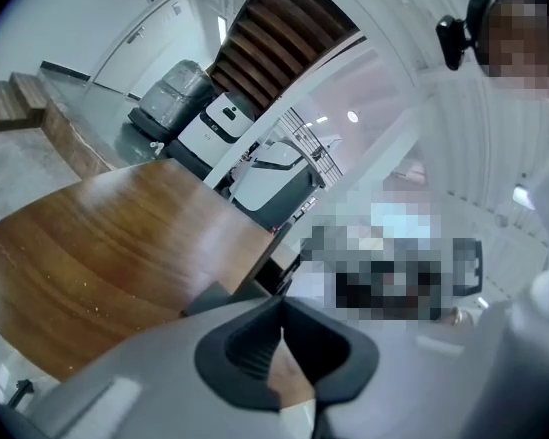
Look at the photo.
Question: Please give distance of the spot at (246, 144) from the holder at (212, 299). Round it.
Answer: Approx. 109 centimetres.

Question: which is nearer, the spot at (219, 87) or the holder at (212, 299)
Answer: The holder at (212, 299).

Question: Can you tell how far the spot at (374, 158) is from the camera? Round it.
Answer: Approx. 111 centimetres.

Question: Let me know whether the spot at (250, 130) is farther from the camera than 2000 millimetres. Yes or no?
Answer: No.

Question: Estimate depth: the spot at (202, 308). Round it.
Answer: Approx. 17 centimetres.

